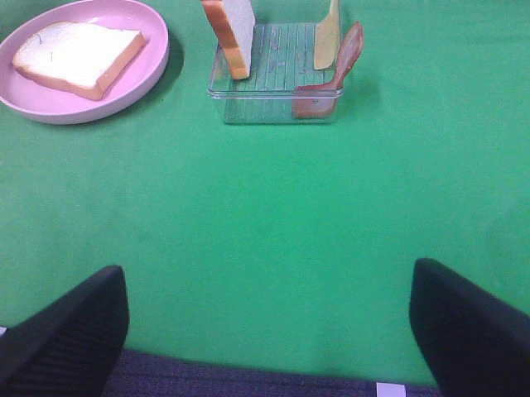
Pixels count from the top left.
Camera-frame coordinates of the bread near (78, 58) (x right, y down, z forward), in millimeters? (-211, -143, 473)
